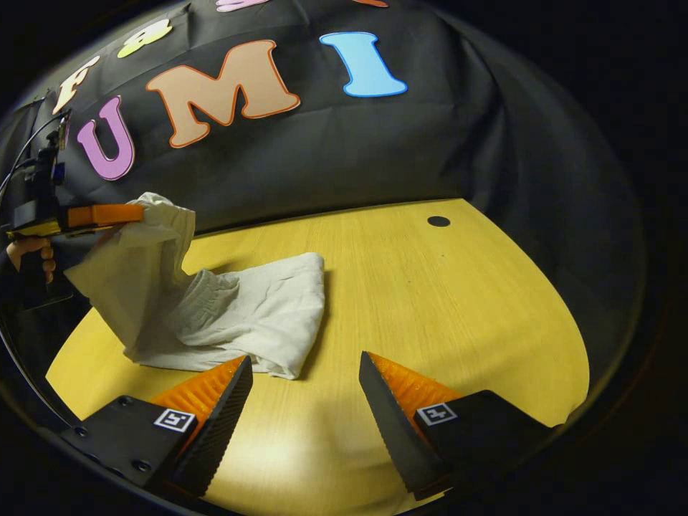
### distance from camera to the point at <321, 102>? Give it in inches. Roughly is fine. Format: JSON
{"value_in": 17}

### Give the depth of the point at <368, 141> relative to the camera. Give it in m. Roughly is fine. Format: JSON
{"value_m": 0.51}

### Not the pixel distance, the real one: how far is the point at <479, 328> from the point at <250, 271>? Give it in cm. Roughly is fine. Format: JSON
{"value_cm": 40}

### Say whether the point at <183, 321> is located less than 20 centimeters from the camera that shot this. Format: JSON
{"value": false}

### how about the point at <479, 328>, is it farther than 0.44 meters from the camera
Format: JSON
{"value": false}

